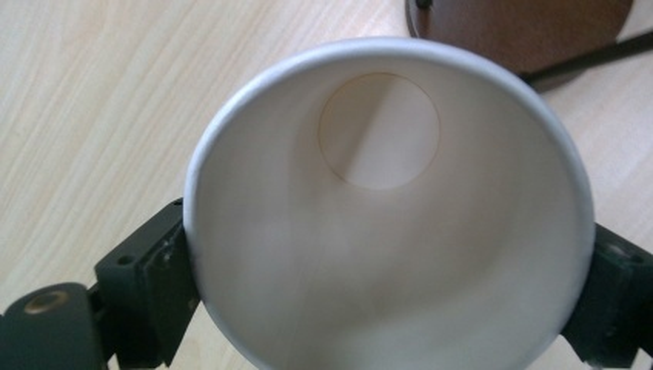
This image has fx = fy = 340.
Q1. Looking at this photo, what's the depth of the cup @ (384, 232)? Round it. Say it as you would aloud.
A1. thirteen centimetres

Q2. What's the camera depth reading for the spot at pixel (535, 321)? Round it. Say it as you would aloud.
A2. seven centimetres

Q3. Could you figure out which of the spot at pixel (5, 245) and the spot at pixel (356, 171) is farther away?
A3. the spot at pixel (5, 245)

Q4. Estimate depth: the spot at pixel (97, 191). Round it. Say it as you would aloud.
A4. twenty-one centimetres

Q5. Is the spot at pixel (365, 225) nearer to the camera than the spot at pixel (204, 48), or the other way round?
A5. the spot at pixel (365, 225)

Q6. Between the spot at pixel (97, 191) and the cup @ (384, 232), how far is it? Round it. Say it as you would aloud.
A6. nineteen centimetres

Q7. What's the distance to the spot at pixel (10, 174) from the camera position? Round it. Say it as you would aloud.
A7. twenty-two centimetres

